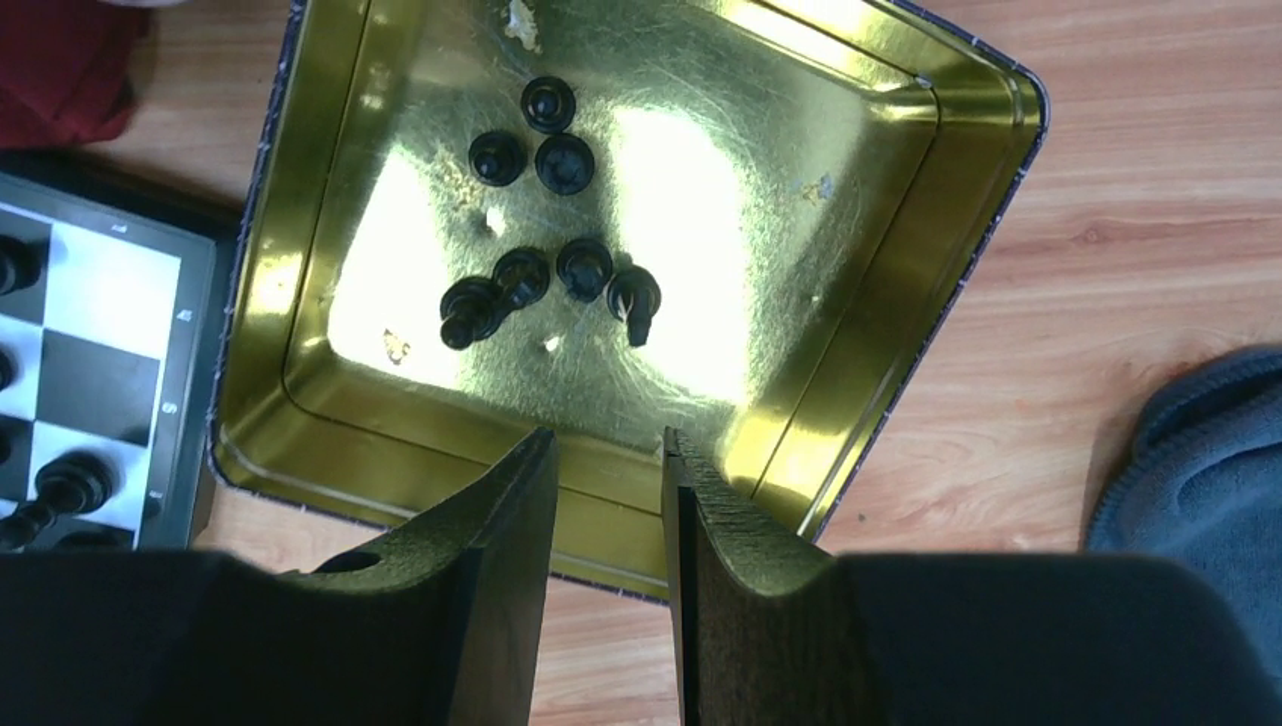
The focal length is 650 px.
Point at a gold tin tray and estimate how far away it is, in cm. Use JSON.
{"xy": [938, 167], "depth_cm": 19.6}
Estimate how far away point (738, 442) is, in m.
0.235
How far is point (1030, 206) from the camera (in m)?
0.217
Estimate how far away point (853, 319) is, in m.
0.218
